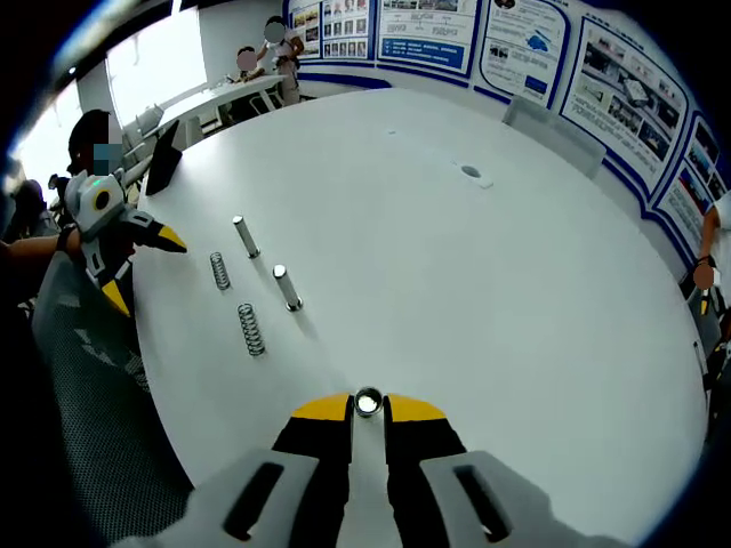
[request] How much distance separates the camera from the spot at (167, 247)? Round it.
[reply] roughly 22 centimeters
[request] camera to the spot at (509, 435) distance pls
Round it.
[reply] roughly 16 centimeters
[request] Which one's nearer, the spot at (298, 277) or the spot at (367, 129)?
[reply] the spot at (298, 277)
